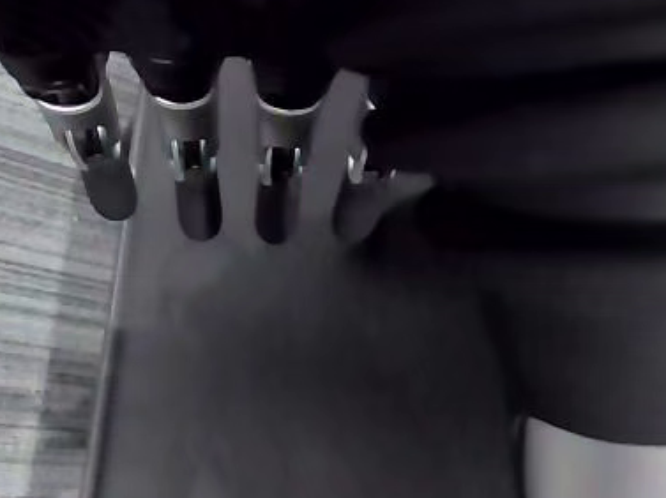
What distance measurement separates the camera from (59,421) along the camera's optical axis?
0.563m

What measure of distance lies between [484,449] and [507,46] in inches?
2.95

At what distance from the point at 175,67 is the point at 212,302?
0.143 metres

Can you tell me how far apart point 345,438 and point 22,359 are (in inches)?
21.62

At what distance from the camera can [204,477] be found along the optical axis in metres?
0.185

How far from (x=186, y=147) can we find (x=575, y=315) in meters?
0.110

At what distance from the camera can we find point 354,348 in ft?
0.439

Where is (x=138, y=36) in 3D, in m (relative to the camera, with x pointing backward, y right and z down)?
(-0.063, -0.023, -0.024)

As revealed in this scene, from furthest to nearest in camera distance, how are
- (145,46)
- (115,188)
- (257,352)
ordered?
(257,352)
(115,188)
(145,46)

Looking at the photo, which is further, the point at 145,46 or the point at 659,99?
the point at 145,46

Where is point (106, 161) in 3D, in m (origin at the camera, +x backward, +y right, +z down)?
(-0.136, -0.058, -0.022)

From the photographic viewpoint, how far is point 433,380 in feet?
0.361

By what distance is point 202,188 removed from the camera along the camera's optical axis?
0.523 ft

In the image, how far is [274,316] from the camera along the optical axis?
0.171m

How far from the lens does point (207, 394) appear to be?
0.198 m

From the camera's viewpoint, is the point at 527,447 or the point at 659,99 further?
the point at 527,447

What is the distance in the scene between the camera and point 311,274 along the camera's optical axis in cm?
16.0
